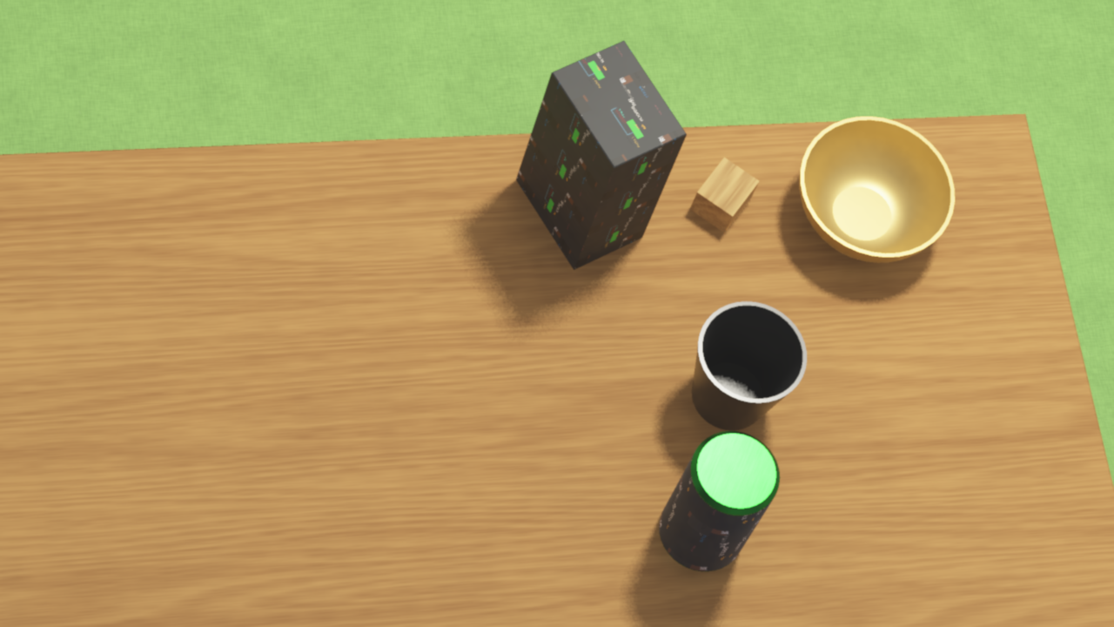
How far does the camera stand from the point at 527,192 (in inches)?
89.50

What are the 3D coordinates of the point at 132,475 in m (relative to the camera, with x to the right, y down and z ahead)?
(-0.313, 0.119, 2.121)

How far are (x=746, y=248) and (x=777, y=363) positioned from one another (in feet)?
0.412

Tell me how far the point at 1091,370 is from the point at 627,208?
1.155m

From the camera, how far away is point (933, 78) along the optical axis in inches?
131.67

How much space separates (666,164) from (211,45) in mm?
1149

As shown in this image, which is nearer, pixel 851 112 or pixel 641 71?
pixel 641 71

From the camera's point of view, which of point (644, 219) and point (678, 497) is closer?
point (678, 497)

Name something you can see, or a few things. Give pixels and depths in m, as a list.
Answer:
- box (600, 154): 2.121 m
- block (724, 194): 2.279 m

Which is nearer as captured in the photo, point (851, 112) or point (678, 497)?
point (678, 497)

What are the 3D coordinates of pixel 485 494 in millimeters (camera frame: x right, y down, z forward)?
(-54, 136, 2163)

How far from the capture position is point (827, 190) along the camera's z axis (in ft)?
7.626

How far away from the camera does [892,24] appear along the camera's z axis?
336.8 cm

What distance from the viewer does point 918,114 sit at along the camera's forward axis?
130.68 inches

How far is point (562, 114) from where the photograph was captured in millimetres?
2150

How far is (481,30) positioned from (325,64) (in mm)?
187

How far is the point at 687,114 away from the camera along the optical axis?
3.265 meters

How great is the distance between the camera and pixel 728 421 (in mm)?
2199
